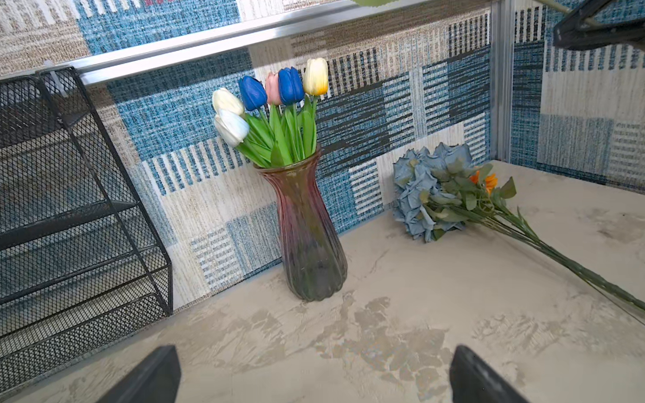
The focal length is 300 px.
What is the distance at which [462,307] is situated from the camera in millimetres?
404

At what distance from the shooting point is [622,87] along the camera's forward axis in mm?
544

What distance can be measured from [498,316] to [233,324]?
0.37 metres

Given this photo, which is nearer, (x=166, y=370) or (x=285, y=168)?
(x=166, y=370)

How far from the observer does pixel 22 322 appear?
0.43 metres

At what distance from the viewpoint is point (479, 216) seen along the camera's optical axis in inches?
18.74

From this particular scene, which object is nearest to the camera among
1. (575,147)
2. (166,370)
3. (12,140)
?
(166,370)

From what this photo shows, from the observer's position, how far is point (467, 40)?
26.34 inches

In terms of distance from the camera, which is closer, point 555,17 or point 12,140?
point 12,140

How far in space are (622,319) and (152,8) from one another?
0.68 meters

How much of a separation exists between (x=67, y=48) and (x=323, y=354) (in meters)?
0.49

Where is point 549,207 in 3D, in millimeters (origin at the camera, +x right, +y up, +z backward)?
(406, -9, -546)

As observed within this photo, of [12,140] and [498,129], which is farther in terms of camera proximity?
[498,129]

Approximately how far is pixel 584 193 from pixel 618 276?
216 mm

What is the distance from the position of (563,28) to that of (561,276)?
320 mm

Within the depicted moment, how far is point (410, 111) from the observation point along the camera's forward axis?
660mm

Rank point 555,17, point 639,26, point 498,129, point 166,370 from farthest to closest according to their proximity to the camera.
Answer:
point 498,129 → point 555,17 → point 639,26 → point 166,370

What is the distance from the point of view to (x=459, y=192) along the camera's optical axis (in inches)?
19.41

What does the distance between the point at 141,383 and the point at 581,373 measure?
40.2cm

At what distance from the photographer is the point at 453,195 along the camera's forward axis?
0.50m

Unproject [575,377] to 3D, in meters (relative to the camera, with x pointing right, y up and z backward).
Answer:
(0.252, -0.164, -0.309)

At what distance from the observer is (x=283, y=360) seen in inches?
15.41

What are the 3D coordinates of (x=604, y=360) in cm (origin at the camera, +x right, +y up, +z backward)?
(28.7, -15.1, -31.7)
